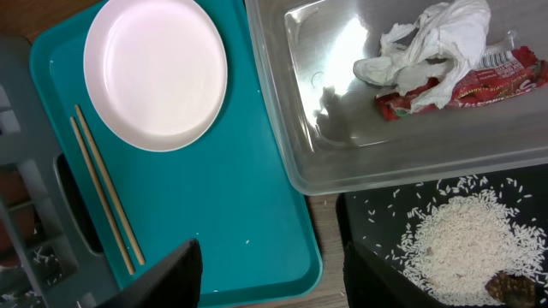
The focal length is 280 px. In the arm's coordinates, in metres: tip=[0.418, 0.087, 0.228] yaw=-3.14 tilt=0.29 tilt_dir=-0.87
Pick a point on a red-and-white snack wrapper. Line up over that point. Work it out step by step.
Red-and-white snack wrapper: at (510, 74)
Spot straight below the gripper: (311, 143)
Offset right in the image ≈ 0.170 m
Offset up in the image ≈ 0.073 m
Image right, in the arm's axes = (cos(yaw), sin(yaw)) = (cos(-3.14), sin(-3.14)) = (-1.000, -0.002)
Image up, in the arm's axes = (-sin(yaw), cos(yaw)) = (0.002, -1.000)
Move = offset right × image right + offset up × image up = 0.170 × (-1.000, -0.002) + 0.073 × (0.002, -1.000) = (-0.170, -0.073) m
Target = tip + move = (0.418, 0.087) + (-0.170, -0.073) = (0.248, 0.014) m
Distance to move = √((-0.170)² + (-0.073)²) = 0.185 m
Lined up before moving (within 0.02 m)? 0.185 ≥ 0.02, so no
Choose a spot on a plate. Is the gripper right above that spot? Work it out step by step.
Plate: at (157, 71)
Spot straight below the gripper: (311, 143)
Offset right in the image ≈ -0.187 m
Offset up in the image ≈ 0.081 m
Image right, in the arm's axes = (cos(yaw), sin(yaw)) = (cos(-3.14), sin(-3.14)) = (-1.000, -0.002)
Image up, in the arm's axes = (-sin(yaw), cos(yaw)) = (0.002, -1.000)
Move = offset right × image right + offset up × image up = -0.187 × (-1.000, -0.002) + 0.081 × (0.002, -1.000) = (0.187, -0.081) m
Target = tip + move = (0.418, 0.087) + (0.187, -0.081) = (0.605, 0.006) m
Distance to move = √(0.187² + (-0.081)²) = 0.204 m
Lined up (within 0.02 m)? 0.204 ≥ 0.02, so no
